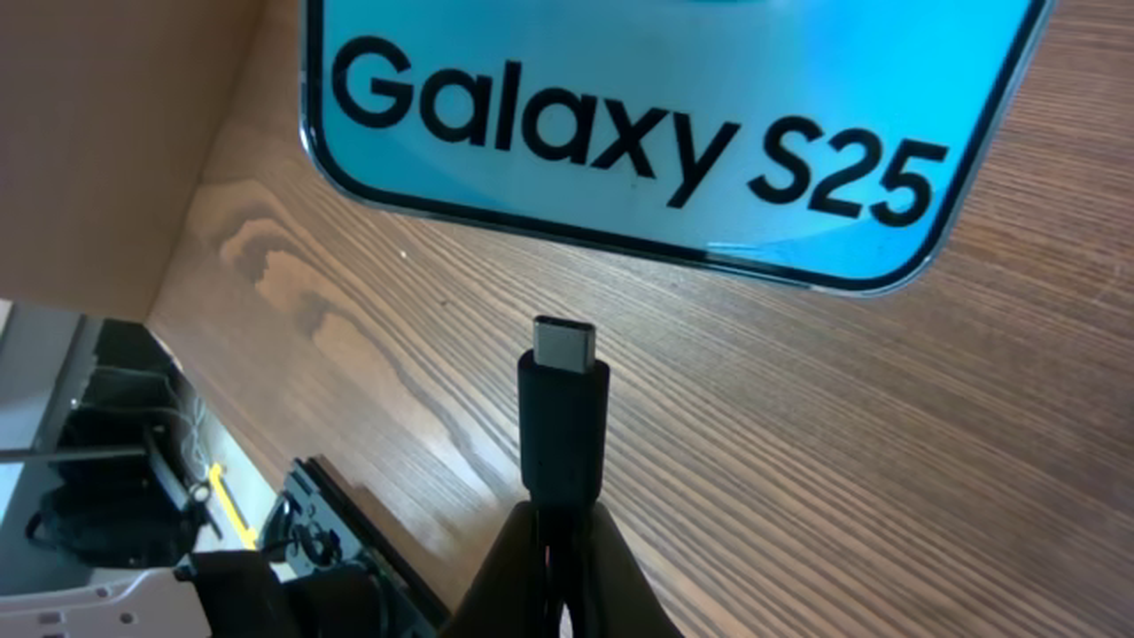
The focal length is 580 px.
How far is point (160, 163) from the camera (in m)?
0.678
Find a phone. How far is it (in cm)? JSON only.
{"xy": [734, 135], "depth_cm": 5.9}
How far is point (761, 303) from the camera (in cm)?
32.1
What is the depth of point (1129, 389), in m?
0.236
